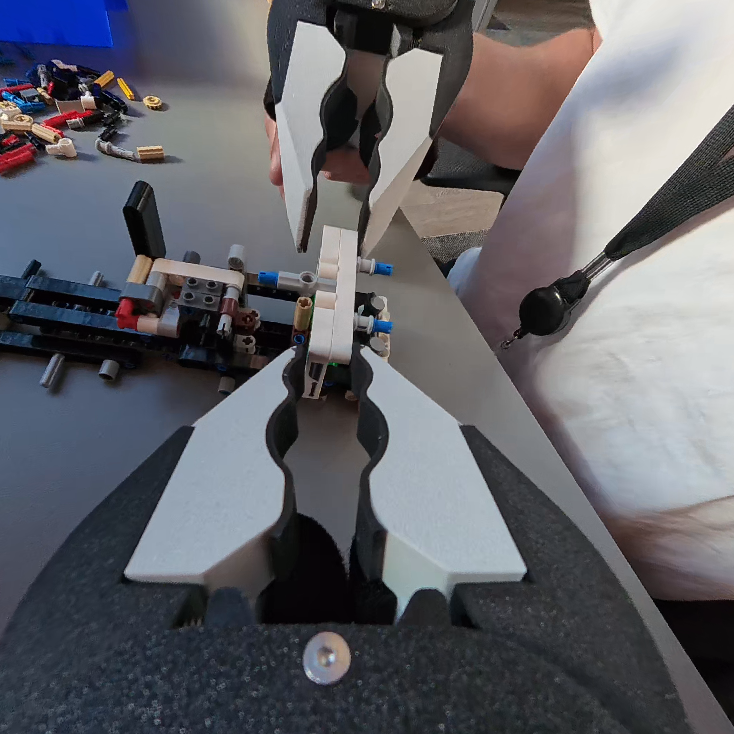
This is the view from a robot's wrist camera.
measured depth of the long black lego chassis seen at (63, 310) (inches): 6.5
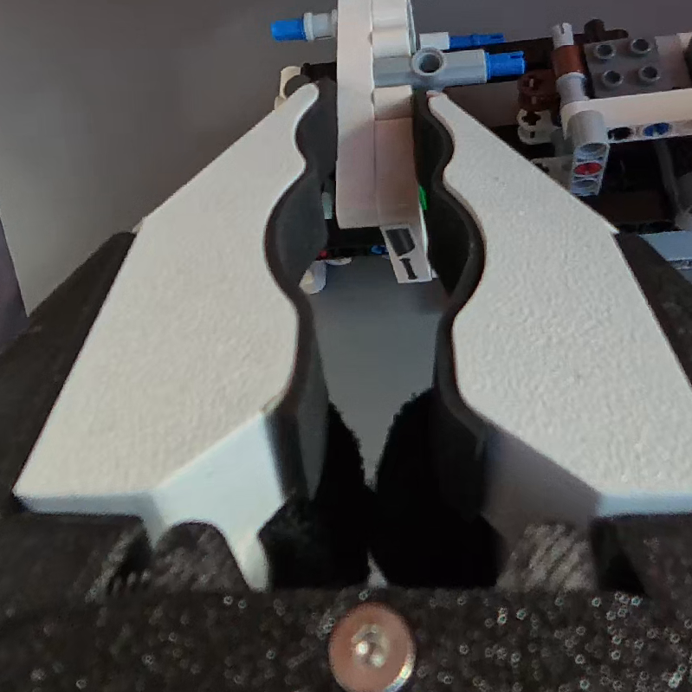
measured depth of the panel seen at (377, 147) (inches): 5.4
